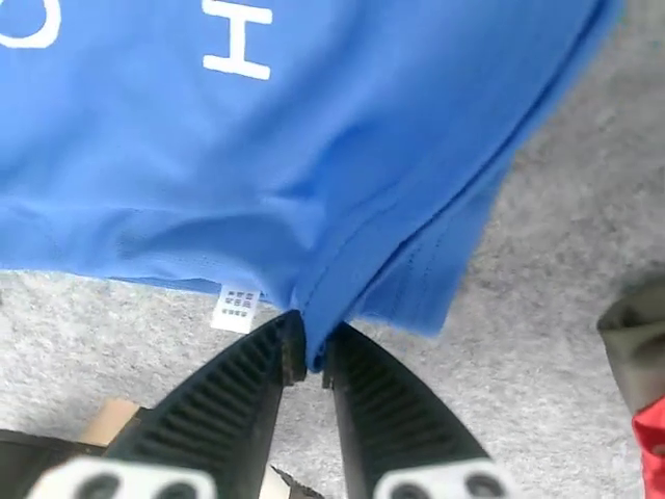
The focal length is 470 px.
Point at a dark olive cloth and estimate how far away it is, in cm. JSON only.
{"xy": [635, 321], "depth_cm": 15.6}
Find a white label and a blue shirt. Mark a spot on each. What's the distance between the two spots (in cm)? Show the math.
White label: pixel (239, 306), depth ≈ 18.9 cm
Blue shirt: pixel (312, 157), depth ≈ 14.1 cm
Offset across the image ≈ 6.0 cm
Depth offset = 18.9 − 14.1 = 4.8 cm
Total distance = √(offset across the image² + depth offset²) = √(6.0² + 4.8²) = 7.7 cm
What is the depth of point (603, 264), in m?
0.166
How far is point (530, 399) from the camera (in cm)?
21.2
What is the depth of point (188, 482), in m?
0.075
